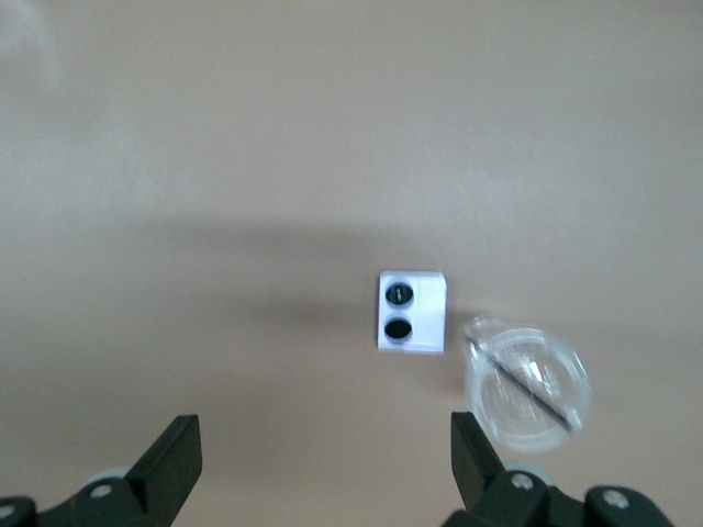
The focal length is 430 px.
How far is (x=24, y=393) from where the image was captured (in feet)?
1.82

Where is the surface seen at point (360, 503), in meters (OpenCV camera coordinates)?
(0.008, 0.297, 0.526)

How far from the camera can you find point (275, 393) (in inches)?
20.52

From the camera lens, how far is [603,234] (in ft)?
1.51

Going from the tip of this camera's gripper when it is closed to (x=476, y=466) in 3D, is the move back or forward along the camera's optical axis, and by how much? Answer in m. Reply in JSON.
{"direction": "back", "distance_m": 0.048}

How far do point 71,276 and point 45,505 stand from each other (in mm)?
319

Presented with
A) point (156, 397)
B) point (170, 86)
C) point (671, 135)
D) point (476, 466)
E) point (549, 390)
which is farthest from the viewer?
point (156, 397)

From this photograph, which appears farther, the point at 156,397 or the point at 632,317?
the point at 156,397

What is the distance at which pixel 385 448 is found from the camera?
1.690 ft

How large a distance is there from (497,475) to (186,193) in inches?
18.90

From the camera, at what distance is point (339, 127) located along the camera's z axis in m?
0.48

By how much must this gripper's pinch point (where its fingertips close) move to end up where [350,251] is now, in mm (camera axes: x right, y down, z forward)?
(7, -75, 329)

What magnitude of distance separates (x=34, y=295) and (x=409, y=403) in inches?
19.38

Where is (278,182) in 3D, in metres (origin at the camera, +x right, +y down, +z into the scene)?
(-0.088, -0.095, 0.492)

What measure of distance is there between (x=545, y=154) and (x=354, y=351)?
1.012 ft

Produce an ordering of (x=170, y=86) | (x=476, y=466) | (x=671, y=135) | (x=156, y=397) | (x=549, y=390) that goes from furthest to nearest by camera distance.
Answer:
(x=156, y=397), (x=170, y=86), (x=671, y=135), (x=549, y=390), (x=476, y=466)

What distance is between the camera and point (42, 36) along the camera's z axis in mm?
501

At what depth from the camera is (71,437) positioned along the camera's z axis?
21.91 inches

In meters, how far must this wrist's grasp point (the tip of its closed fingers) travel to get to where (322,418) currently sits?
0.38

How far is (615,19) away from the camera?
0.44 metres

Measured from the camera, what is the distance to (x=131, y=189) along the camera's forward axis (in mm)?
510

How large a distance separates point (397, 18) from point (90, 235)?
17.47 inches

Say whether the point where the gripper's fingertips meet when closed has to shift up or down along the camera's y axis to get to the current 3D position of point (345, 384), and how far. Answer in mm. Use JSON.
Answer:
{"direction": "down", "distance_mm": 84}

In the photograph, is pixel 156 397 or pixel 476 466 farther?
pixel 156 397

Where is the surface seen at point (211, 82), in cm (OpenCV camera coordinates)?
(-16.4, -21.0, 48.6)

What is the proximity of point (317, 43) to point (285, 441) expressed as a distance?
0.47 metres
